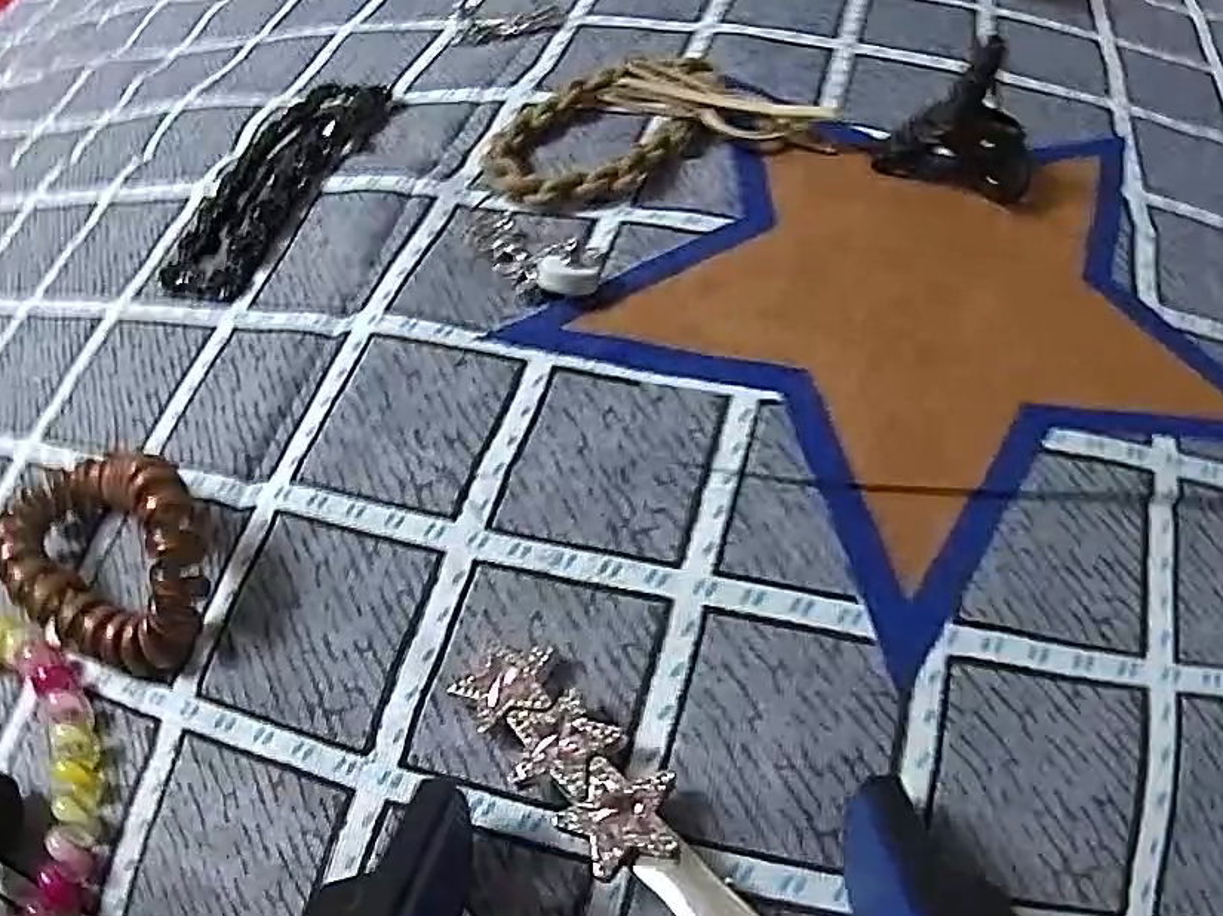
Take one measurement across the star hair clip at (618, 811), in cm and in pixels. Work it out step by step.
Actual size: about 1.6 cm
Edges: (584, 841), (666, 772)
Size in the image = sqrt((666 - 584)^2 + (841 - 772)^2) = 107 px
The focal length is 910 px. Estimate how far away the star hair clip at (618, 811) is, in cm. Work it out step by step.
Depth = focal length * actual size / size in the image = 910 * 1.6 / 107 = 13.6 cm
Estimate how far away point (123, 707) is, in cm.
14.2
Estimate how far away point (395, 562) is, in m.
0.152
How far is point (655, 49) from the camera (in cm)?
22.1
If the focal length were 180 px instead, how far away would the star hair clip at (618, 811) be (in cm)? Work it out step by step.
Depth = focal length * actual size / size in the image = 180 * 1.6 / 107 = 2.7 cm
